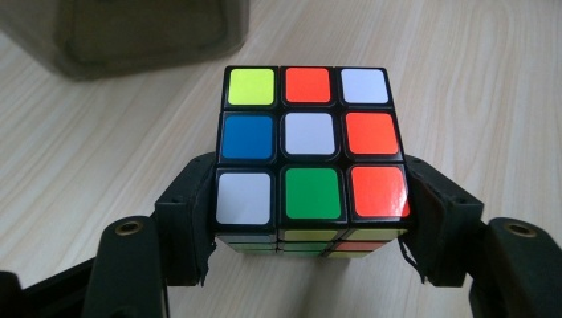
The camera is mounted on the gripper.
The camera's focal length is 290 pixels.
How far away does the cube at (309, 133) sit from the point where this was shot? Around 9 centimetres.
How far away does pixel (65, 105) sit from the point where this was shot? Around 16 centimetres.
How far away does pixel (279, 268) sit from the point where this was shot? Around 13 centimetres.
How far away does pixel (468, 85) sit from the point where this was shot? Around 18 centimetres.
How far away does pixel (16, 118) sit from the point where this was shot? Around 16 centimetres.
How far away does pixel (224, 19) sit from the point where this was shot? Around 16 centimetres.
